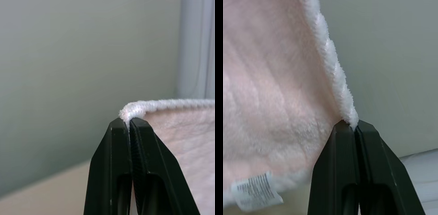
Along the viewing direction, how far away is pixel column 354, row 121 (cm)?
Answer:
~8.5 centimetres.
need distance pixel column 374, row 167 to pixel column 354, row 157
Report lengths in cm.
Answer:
~0.8 centimetres.
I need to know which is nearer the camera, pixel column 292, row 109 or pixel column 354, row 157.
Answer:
Pixel column 354, row 157.
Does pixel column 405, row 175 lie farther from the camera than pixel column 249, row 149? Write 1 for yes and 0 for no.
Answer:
0
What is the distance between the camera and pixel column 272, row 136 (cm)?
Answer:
~10.3 centimetres.
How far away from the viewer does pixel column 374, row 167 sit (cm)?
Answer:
~6.4 centimetres.
